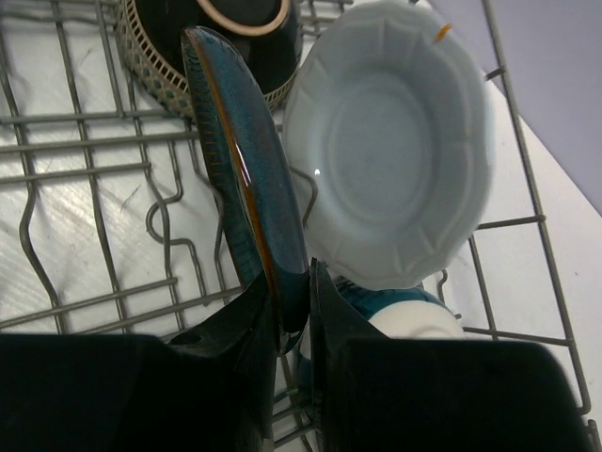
| camera depth of the surface at <475, 140> | 15 cm |
| camera range to the surface at <21, 225> | 19 cm |
| distance camera to the surface at <586, 16> | 30 cm |
| camera range to the surface at <4, 261> | 18 cm |
| camera-to-surface at <338, 23> distance | 20 cm |
| the surface at <102, 158> camera depth | 21 cm |
| sensor-to-surface at <123, 255> distance | 21 cm |
